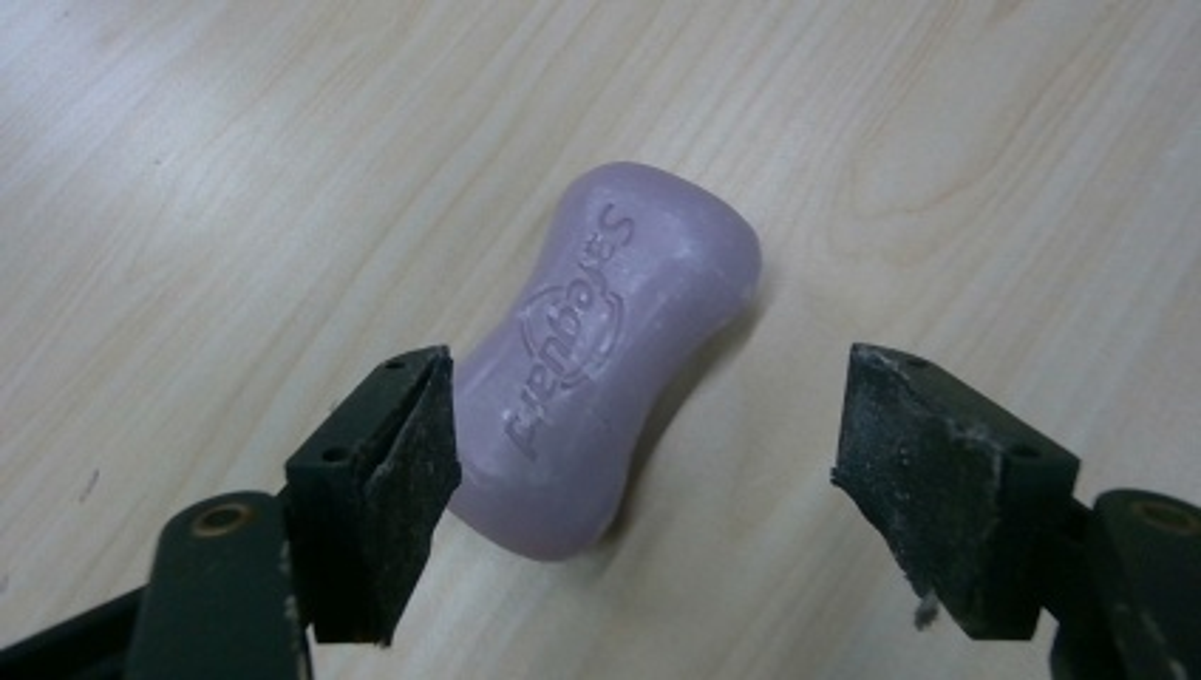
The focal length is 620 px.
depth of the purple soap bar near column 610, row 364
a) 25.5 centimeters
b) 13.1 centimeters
b) 13.1 centimeters
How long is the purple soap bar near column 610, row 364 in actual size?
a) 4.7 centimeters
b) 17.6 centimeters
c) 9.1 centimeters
c) 9.1 centimeters
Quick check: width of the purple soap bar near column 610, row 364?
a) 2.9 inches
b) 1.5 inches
b) 1.5 inches
